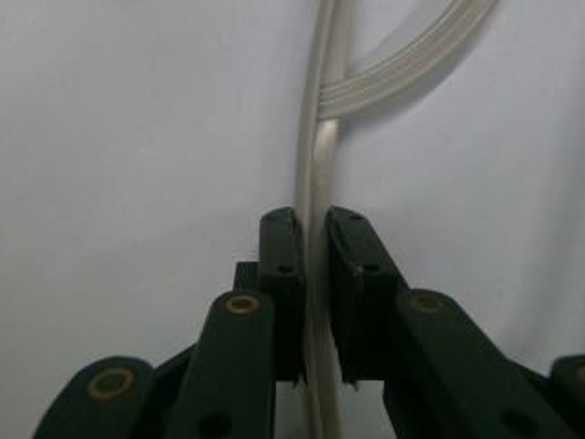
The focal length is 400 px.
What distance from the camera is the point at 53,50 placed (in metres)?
0.114

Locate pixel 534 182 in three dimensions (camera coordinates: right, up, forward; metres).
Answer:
(0.068, 0.011, 0.116)

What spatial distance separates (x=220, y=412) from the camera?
0.048m

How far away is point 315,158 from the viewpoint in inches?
4.05

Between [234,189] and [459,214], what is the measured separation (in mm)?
64

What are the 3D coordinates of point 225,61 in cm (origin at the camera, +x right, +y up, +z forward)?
(-2.0, 4.7, 11.6)

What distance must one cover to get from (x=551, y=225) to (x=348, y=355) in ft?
0.252

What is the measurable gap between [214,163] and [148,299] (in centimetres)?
4.2

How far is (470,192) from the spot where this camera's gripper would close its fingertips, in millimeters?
50

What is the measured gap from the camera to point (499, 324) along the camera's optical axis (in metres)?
0.112

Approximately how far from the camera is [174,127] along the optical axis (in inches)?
4.46

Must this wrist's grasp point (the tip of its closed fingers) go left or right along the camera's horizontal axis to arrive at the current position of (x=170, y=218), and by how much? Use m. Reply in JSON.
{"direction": "left", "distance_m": 0.037}

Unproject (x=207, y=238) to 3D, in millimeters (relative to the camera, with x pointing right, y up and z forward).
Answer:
(-24, -5, 111)

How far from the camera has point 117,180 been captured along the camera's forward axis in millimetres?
111

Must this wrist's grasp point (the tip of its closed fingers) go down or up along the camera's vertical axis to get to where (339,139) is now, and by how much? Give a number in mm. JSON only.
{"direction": "up", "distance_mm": 28}

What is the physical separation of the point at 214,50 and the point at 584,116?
0.109 m

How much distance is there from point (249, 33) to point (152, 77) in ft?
0.103

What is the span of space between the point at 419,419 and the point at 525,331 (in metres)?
0.064

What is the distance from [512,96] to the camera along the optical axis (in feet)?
0.388

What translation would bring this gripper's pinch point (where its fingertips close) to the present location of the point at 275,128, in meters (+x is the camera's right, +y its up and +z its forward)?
(-0.008, 0.033, 0.000)

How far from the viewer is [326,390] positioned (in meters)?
0.091

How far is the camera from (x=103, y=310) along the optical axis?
10.8 centimetres
